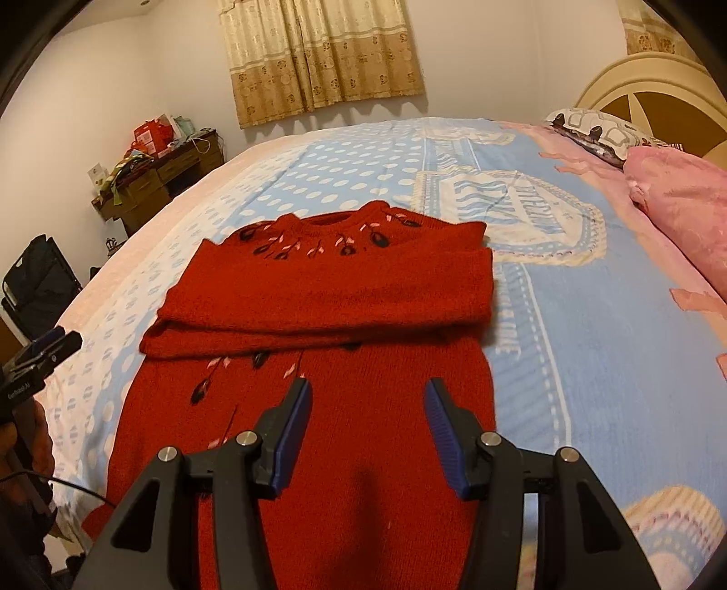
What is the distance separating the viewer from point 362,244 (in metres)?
0.33

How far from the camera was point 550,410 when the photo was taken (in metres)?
0.14

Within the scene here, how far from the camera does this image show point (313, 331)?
9.18 inches

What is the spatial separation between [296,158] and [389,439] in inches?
32.75

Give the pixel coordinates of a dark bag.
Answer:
(41,282)

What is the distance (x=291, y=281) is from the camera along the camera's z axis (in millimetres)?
295

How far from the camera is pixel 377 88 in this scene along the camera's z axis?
1.56m

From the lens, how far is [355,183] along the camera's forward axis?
49.8 cm

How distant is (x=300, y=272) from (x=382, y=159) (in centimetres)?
45.1

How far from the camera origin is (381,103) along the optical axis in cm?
169.8

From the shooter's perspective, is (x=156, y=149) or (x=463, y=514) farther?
(x=156, y=149)

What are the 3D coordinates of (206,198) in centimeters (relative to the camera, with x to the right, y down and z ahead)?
(-47.9, -33.8, 68.2)

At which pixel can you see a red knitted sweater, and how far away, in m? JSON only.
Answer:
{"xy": [327, 291], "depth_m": 0.265}

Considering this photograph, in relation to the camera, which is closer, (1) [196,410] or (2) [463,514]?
(2) [463,514]

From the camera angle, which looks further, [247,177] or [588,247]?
[247,177]

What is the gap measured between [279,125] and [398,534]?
102.37 inches

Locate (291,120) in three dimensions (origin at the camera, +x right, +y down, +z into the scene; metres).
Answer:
(-0.635, -1.605, 1.873)

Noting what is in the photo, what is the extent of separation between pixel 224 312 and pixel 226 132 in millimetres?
2644

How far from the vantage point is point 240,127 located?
184.6 centimetres
